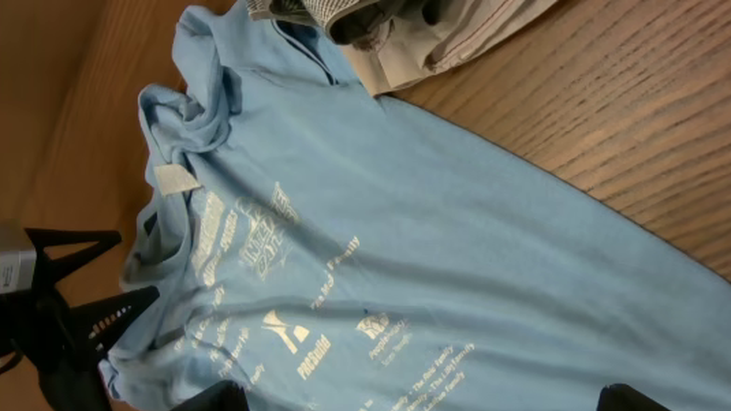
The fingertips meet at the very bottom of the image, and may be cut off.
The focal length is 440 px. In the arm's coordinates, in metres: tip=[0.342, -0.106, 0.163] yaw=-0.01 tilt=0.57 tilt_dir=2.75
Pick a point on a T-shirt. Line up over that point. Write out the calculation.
T-shirt: pixel (422, 298)
Spot straight below the gripper: (585, 246)
Gap right in the picture ≈ -0.103 m
Gap up in the picture ≈ -0.050 m
Picture right, in the arm's axes = (cos(yaw), sin(yaw)) = (cos(-0.01), sin(-0.01)) = (1.000, -0.010)
Picture up, in the arm's axes = (-sin(yaw), cos(yaw)) = (0.010, 1.000)
Move = gap right × picture right + gap up × picture up = -0.103 × (1.000, -0.010) + (-0.050) × (0.010, 1.000) = (-0.103, -0.049) m
New position = tip + move = (0.342, -0.106) + (-0.103, -0.049) = (0.239, -0.155) m
Distance to move = √((-0.103)² + (-0.049)²) = 0.114 m
Lined up before moving (within 0.02 m)? 0.114 ≥ 0.02, so no
